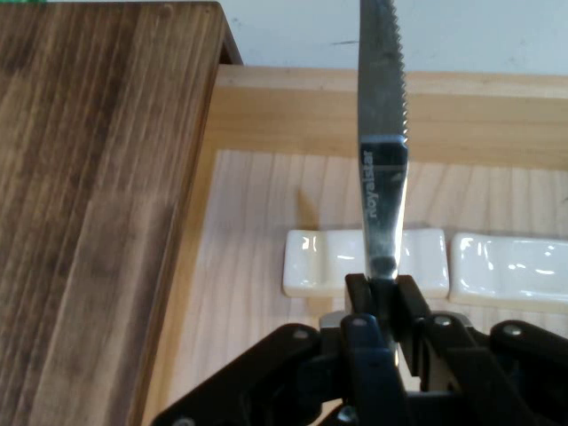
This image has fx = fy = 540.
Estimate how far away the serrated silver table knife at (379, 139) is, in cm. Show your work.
True size ≈ 1.4 cm
Edges: (359, 140), (406, 138)
Size in the image = sqrt((406 - 359)^2 + (140 - 138)^2) = 47 px
Depth = focal length * true size / size in the image = 540 * 1.4 / 47 = 16.1 cm
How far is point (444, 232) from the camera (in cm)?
36.7
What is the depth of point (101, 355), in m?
0.260
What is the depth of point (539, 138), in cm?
33.9
